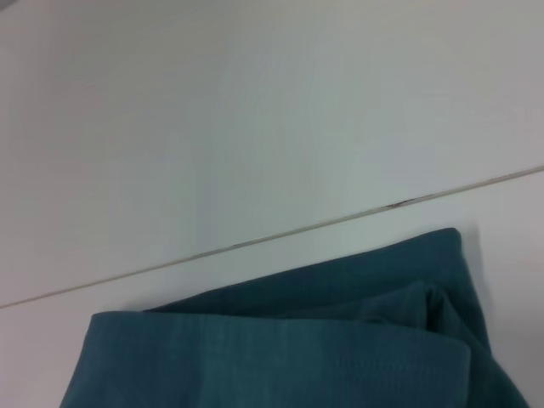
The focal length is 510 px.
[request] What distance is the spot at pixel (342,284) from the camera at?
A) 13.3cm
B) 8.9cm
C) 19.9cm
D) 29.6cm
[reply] D) 29.6cm
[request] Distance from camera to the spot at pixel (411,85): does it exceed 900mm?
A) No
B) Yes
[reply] A) No
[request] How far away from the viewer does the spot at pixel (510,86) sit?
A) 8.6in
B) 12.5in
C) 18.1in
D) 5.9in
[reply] B) 12.5in
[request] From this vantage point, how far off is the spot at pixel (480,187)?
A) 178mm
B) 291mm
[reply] B) 291mm
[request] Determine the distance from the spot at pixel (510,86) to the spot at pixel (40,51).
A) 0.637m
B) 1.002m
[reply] A) 0.637m
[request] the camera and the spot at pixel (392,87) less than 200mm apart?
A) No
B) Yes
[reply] A) No
